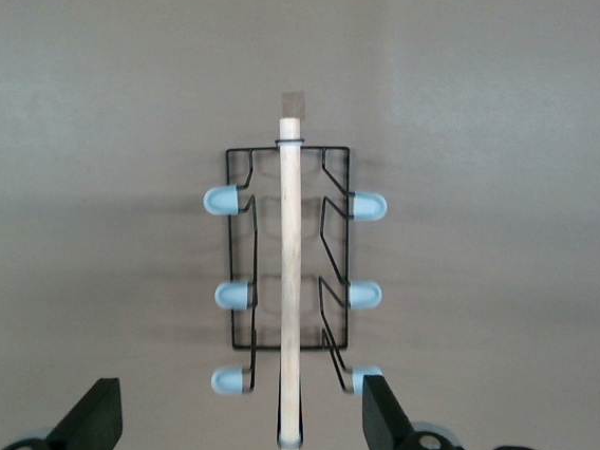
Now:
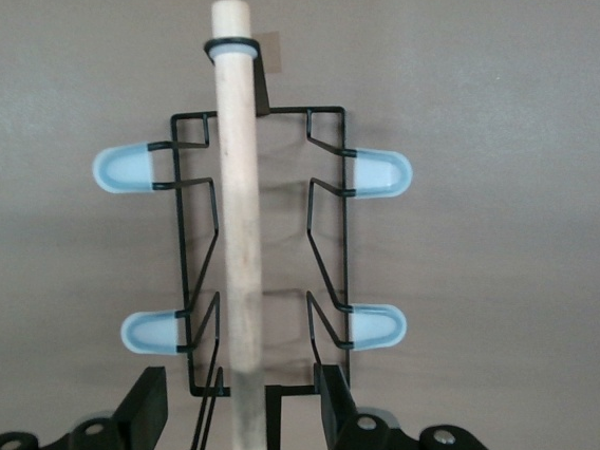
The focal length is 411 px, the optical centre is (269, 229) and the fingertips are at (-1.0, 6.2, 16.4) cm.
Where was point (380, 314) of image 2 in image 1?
[367, 287]
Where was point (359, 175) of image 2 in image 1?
[356, 207]
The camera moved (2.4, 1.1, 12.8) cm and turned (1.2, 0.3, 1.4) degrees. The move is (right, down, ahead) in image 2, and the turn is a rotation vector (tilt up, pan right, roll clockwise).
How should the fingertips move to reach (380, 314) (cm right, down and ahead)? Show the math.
Match in image 1: (367, 287)
Lens distortion: small
With the camera's turn undone = (367, 287) rotated by (-1.2, -0.3, -1.4) degrees = (367, 293)
Shift in y = 293 - 314 = -21 px
Pixels from centre = 293 - 229 = 64 px
Depth = (focal length * move down - pixels from centre * move ahead) / shift = (411 * 1.1 - 64 * 12.8) / (-21) = (452.1 - 819.2) / (-21) = -367.1 / (-21) = 17.5 cm
Right of the camera = (x - centre x) * depth / focal length = (380 - 269) * 17.5 / 411 = 4.7 cm
Down from the camera = (y - centre y) * depth / focal length = (314 - 229) * 17.5 / 411 = 3.6 cm
Offset = (right, down, depth) - fingertips = (4.7, 3.6, 17.5) - (-1.0, 6.2, 16.4) = (5.7, -2.6, 1.1) cm
Would the fingertips close on that exact spot? no
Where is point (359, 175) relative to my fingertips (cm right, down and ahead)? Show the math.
Match in image 1: (356, 207)
Lens distortion: small
With the camera's turn undone = (356, 207) rotated by (-1.2, -0.3, -1.4) degrees = (353, 214)
Shift in y = 214 - 175 = 39 px
Pixels from centre = 214 - 229 = -15 px
Depth = (focal length * move down - pixels from centre * move ahead) / shift = (411 * 1.1 - (-15) * 12.8) / 39 = (452.1 - (-192)) / 39 = 644.1 / 39 = 16.5 cm
Right of the camera = (x - centre x) * depth / focal length = (359 - 269) * 16.5 / 411 = 3.6 cm
Down from the camera = (y - centre y) * depth / focal length = (175 - 229) * 16.5 / 411 = -2.2 cm
Offset = (right, down, depth) - fingertips = (3.6, -2.2, 16.5) - (-1.0, 6.2, 16.4) = (4.6, -8.4, 0.1) cm
Would the fingertips close on that exact spot? no
